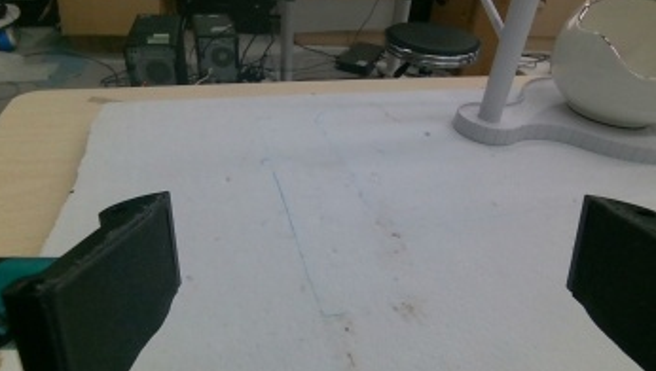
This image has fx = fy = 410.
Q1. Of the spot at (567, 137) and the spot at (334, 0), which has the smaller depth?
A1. The spot at (567, 137) sits closer.

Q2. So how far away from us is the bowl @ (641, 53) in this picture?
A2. Roughly 1.3 feet.

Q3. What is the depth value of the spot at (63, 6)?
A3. Its depth is about 7.5 feet.

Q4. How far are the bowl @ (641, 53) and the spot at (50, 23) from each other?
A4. They're about 10.7 feet apart.

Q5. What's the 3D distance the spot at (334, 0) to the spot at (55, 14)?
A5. 6.0 feet or so.

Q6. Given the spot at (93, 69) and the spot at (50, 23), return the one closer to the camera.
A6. I'd say the spot at (93, 69).

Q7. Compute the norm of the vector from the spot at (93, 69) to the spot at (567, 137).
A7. Just about 7.9 feet.

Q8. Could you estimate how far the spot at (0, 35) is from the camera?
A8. That's 7.7 feet.

